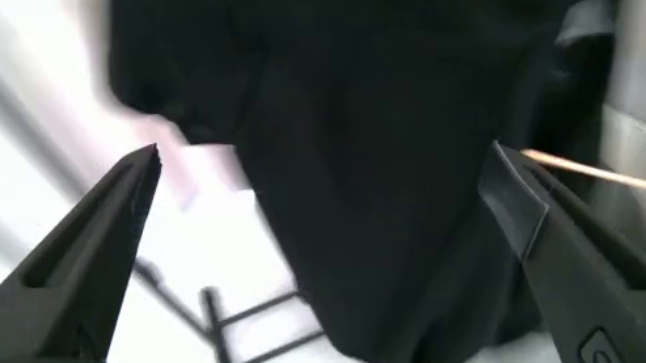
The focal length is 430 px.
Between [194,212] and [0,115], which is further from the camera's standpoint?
[194,212]

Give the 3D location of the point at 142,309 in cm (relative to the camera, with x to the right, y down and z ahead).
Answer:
(-57.0, 40.4, 130.6)

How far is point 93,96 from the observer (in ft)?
3.574

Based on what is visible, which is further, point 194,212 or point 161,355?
point 194,212

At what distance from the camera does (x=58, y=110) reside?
1.084 meters

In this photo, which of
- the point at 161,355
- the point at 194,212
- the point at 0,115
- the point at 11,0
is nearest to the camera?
the point at 11,0

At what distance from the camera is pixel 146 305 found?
4.276ft

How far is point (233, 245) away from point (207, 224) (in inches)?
5.16

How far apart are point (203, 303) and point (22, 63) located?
81.4 centimetres

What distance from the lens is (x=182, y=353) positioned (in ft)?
4.027

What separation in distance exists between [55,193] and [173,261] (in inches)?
16.76

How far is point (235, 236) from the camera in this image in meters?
1.434

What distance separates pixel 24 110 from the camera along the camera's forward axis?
1030 mm

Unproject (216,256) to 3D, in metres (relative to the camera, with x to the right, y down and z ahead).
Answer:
(-0.354, 0.247, 1.397)

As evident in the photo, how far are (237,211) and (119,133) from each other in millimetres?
479

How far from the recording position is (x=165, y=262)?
139.5cm

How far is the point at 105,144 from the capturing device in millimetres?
1225

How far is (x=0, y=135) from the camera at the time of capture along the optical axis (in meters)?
1.045

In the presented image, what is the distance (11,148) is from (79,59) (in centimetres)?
33.7

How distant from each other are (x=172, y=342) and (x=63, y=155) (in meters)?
0.638

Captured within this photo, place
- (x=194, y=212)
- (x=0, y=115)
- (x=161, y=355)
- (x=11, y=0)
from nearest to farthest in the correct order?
(x=11, y=0)
(x=0, y=115)
(x=161, y=355)
(x=194, y=212)

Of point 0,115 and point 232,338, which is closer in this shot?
point 0,115

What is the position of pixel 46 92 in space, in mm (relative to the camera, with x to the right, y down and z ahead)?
(-713, -230, 1031)
